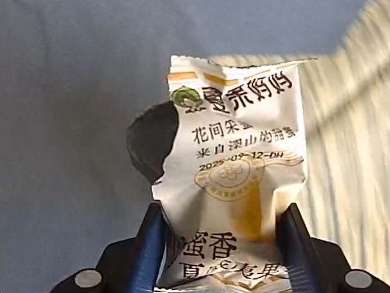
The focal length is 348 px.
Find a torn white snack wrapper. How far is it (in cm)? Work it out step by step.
Position in the image: (239, 147)
Edge pixels: (163, 169), (300, 187)
Size in the image = √((300 − 163)² + (187 − 169)²) = 138 px
Actual size ≈ 4.1 cm
Depth = focal length × actual size / size in the image = 348 × 4.1 / 138 = 10.3 cm
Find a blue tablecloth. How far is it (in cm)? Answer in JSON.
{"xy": [55, 40], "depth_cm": 14.0}
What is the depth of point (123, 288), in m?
0.07
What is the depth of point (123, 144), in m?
0.13
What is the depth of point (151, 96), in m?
0.13
